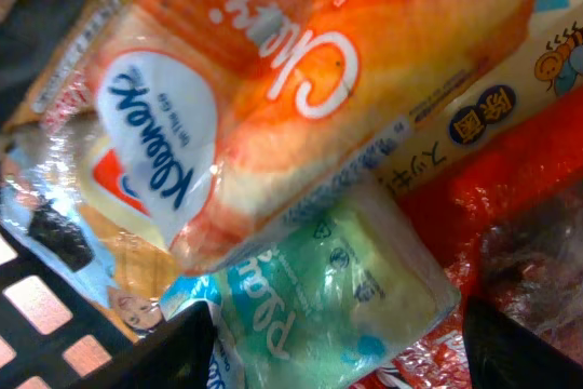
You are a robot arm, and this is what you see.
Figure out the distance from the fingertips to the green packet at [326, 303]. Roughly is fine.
2 centimetres.
